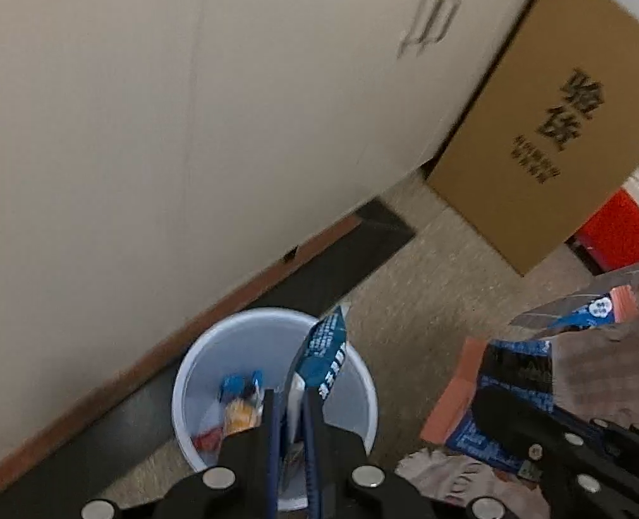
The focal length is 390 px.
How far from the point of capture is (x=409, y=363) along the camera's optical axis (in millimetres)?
808

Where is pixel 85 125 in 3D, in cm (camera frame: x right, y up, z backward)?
(-17.1, 10.6, -24.0)

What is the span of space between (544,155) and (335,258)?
24.96 inches

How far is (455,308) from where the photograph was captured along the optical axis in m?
0.937

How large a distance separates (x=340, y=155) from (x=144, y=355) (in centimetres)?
48.2

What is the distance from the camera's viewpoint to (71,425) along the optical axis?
517 millimetres

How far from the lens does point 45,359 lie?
1.255ft

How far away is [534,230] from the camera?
1.011 meters

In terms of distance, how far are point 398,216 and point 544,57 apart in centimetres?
60.9

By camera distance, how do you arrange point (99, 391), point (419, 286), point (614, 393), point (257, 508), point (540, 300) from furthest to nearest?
point (540, 300) → point (419, 286) → point (99, 391) → point (614, 393) → point (257, 508)

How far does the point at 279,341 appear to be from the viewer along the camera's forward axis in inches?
20.63

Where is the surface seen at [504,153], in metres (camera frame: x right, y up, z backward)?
(0.515, 0.305, -0.968)

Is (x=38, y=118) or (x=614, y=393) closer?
(x=38, y=118)

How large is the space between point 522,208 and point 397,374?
0.619m

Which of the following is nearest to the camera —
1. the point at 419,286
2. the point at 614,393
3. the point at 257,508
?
the point at 257,508

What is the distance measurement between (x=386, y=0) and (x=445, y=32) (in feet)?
0.736

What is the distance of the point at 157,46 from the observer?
24.0 cm

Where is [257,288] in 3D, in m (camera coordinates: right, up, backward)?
(-0.126, -0.060, -0.788)

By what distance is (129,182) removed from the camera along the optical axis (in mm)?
323

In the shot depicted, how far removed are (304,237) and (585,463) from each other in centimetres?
76.0

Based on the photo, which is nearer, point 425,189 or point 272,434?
point 272,434

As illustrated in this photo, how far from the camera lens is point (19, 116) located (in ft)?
0.611

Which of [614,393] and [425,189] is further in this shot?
[425,189]
